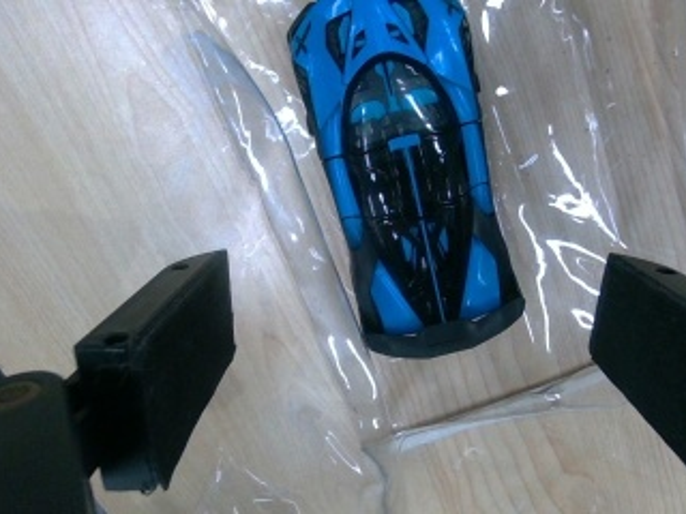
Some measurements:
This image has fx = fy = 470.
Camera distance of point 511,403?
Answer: about 24.3 cm
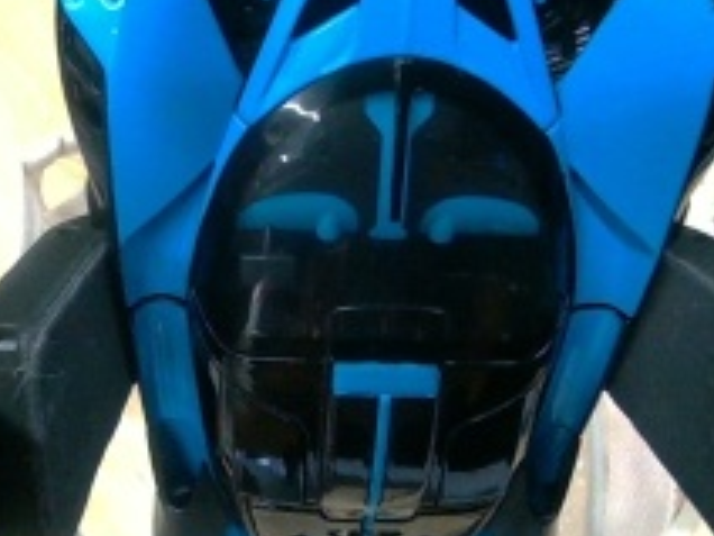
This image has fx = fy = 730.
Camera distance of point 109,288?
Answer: about 8.2 cm
